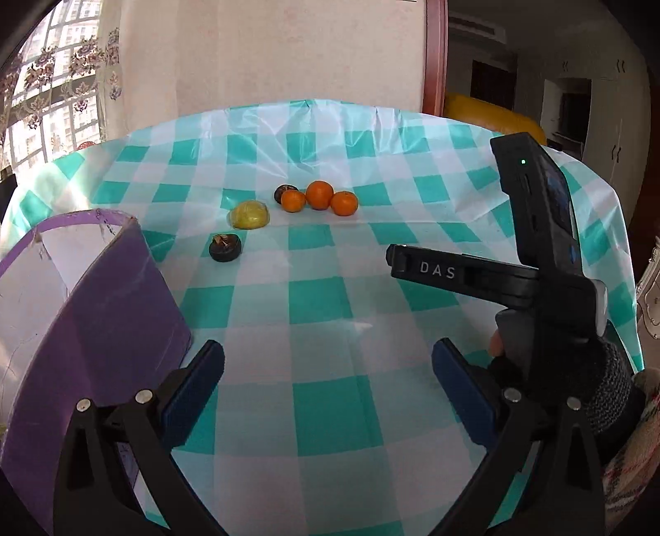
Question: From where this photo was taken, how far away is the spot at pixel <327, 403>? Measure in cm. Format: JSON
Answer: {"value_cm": 16.1}

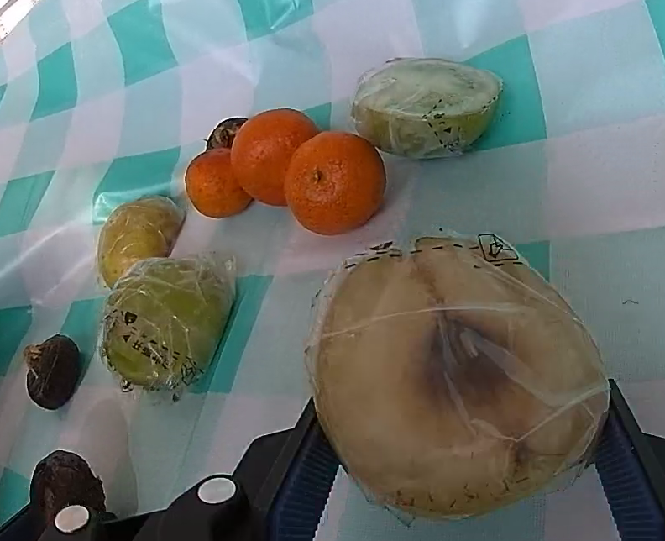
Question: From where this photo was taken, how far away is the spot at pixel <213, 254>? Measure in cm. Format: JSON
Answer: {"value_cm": 25.3}

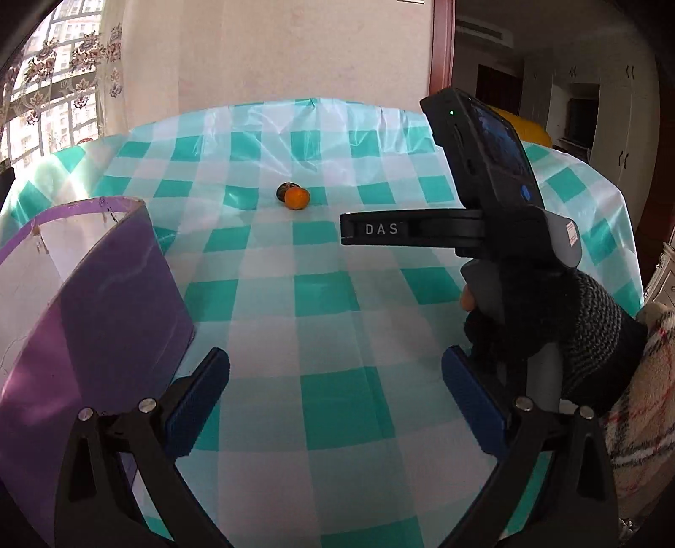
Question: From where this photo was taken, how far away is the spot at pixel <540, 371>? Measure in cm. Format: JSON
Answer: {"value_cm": 10.4}

